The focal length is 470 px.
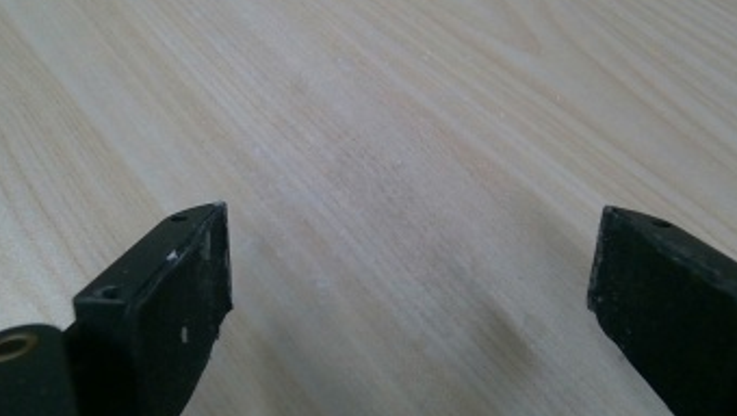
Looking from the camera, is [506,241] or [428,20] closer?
[506,241]

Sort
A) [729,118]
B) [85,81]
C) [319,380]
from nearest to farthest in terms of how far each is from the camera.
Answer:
[319,380] < [85,81] < [729,118]

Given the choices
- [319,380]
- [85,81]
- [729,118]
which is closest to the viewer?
[319,380]

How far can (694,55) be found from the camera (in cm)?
17.1

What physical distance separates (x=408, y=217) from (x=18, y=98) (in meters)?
0.119

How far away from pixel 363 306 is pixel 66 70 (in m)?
0.115

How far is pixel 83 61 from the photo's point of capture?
0.468 feet

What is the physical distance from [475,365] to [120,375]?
8.4 cm

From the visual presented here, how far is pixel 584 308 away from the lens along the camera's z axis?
0.127 m

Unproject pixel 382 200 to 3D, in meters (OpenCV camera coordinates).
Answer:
(0.004, -0.002, 0.134)

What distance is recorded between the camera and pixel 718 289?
6.8 cm

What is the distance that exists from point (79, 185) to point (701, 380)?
14.4 cm

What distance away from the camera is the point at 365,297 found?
122mm

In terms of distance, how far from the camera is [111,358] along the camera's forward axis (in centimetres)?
6.0

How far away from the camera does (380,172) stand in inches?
5.43

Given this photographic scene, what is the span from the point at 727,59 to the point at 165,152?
0.198 m

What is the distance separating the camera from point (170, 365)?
0.225 ft

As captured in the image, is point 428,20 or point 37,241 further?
point 428,20

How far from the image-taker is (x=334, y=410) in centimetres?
11.1

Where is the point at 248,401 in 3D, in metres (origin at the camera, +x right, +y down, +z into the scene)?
(-0.028, 0.045, 0.110)

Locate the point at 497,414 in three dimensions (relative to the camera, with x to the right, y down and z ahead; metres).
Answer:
(0.031, 0.049, 0.114)

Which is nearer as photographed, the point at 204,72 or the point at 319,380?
the point at 319,380

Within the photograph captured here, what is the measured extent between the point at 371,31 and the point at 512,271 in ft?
0.303
